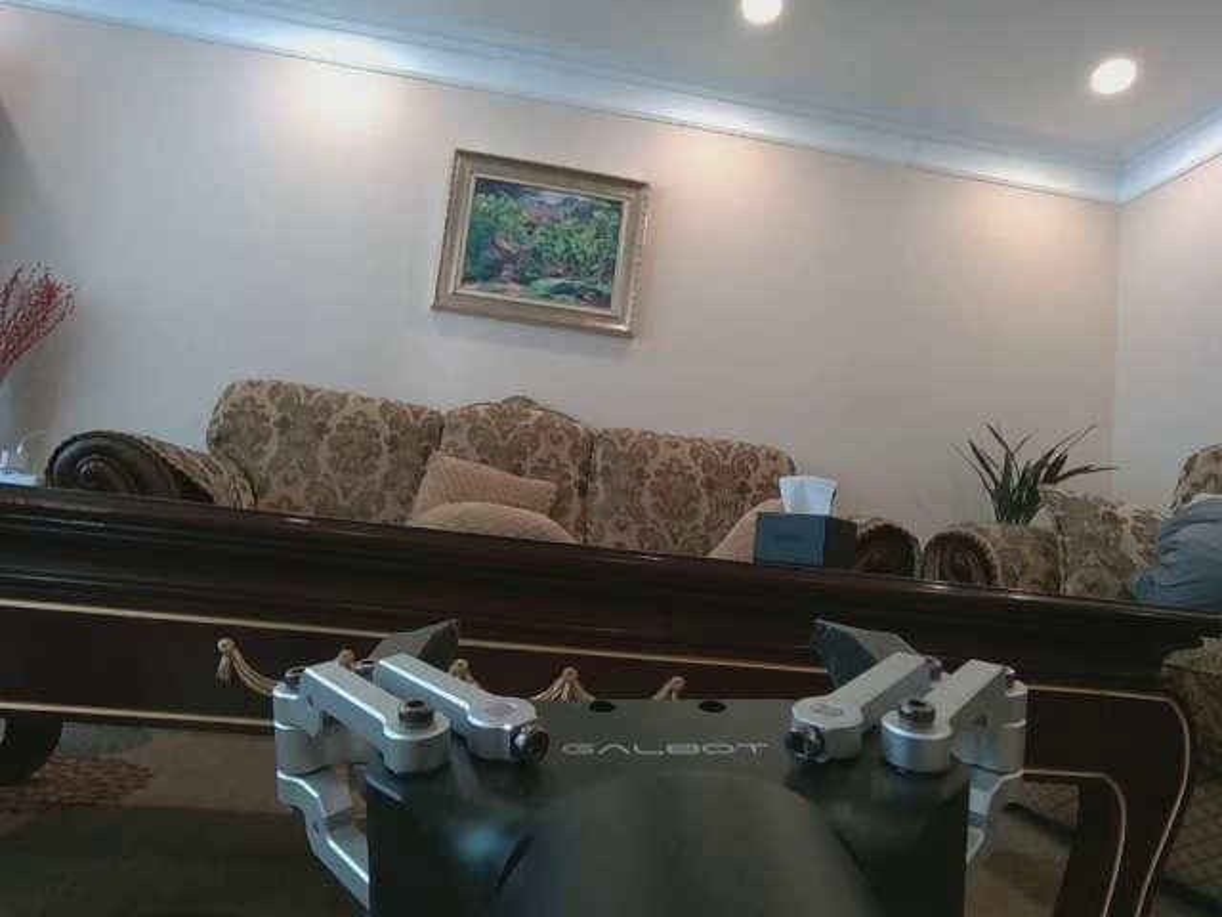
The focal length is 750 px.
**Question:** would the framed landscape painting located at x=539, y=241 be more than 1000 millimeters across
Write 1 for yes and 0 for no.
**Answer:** 0

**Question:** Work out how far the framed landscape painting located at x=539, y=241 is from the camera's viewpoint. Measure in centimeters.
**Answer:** about 300 centimeters

